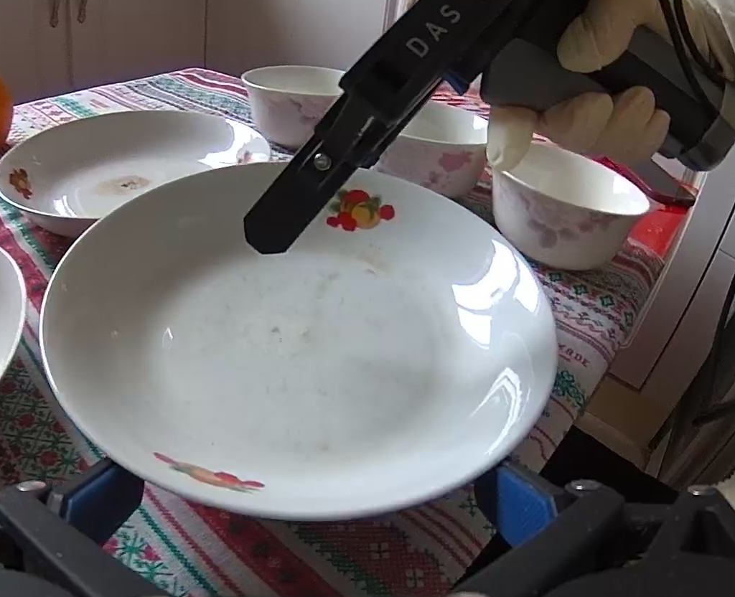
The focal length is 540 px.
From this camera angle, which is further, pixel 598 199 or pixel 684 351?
pixel 684 351

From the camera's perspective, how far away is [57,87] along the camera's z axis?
37.52 inches

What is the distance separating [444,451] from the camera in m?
0.152

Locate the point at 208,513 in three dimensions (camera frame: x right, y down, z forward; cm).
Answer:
(-5.1, 7.0, 15.9)

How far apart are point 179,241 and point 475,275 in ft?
0.389

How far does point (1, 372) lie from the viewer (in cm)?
14.7

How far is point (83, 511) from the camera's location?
9.4 cm

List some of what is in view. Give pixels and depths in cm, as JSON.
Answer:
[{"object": "large white plate", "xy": [300, 347], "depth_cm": 19.2}]

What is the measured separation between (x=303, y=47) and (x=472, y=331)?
1030mm

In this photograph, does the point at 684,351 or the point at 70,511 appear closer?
the point at 70,511

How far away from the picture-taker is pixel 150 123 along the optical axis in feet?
1.227

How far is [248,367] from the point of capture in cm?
18.2

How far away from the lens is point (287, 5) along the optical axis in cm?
102.1

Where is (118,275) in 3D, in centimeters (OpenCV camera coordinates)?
(-9.0, -0.9, 17.9)

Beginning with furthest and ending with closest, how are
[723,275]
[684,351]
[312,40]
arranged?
[312,40] > [684,351] > [723,275]

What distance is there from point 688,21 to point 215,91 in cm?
49.1

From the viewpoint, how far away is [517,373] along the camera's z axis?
166mm
